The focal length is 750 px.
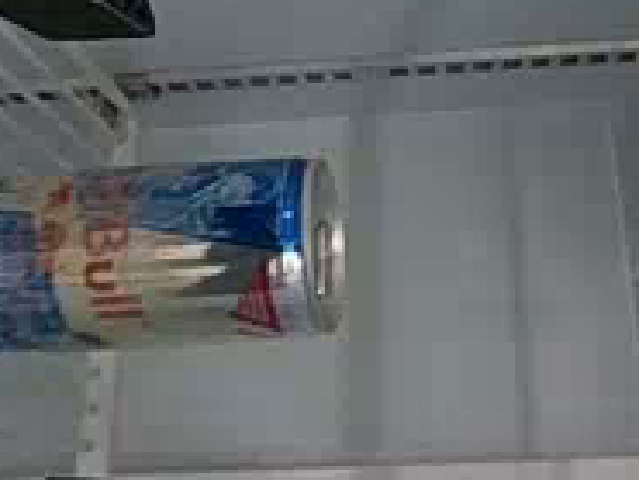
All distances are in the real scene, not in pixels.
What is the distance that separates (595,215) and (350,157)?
0.131m

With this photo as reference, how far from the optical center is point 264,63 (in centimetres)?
37.7

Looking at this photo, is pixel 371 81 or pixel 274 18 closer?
pixel 274 18

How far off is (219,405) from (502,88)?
213 mm

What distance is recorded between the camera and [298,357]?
1.225 feet

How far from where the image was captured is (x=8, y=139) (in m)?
0.332

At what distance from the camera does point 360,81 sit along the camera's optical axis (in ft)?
1.258

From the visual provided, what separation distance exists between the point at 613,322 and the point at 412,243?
0.351ft

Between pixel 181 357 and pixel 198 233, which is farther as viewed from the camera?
pixel 181 357

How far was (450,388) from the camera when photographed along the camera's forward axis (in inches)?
13.93

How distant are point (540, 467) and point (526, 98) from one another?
0.616 ft

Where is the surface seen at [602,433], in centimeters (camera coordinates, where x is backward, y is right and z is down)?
(-33.1, 13.1, 9.0)

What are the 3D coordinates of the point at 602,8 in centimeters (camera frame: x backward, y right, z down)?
(-32.4, 12.7, -10.4)

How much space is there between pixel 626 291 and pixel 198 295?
9.20 inches

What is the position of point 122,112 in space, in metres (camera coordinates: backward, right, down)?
(-0.404, -0.099, -0.065)

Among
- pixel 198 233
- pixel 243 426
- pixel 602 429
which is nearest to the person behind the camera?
pixel 198 233

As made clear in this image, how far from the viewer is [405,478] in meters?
0.330

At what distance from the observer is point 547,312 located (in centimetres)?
35.6

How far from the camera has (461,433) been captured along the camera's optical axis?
346mm

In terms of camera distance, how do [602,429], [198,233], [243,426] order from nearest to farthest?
[198,233] < [602,429] < [243,426]

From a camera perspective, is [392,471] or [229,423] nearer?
[392,471]

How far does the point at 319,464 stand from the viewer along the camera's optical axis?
0.353 meters

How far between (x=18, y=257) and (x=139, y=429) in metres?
0.184
